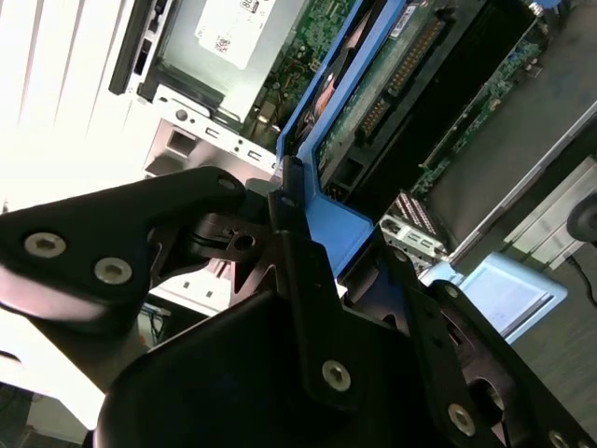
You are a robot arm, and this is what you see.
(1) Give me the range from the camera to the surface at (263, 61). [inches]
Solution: approx. 11.0 in
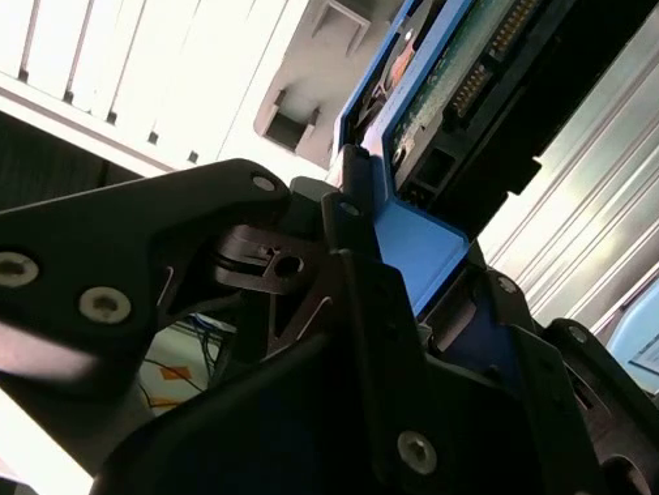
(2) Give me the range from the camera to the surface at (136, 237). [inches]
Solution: approx. 3.3 in
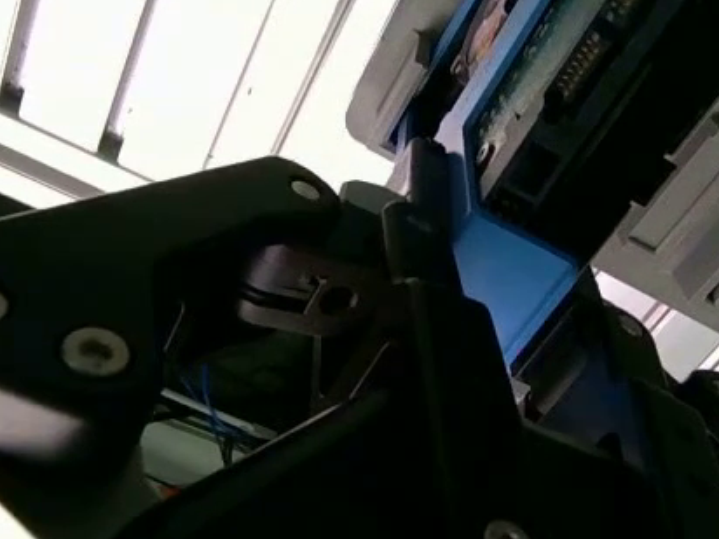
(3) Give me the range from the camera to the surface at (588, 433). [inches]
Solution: approx. 4.0 in
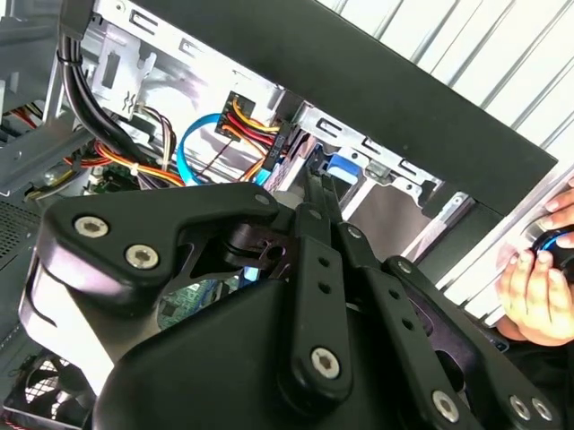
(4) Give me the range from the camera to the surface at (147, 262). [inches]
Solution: approx. 2.8 in
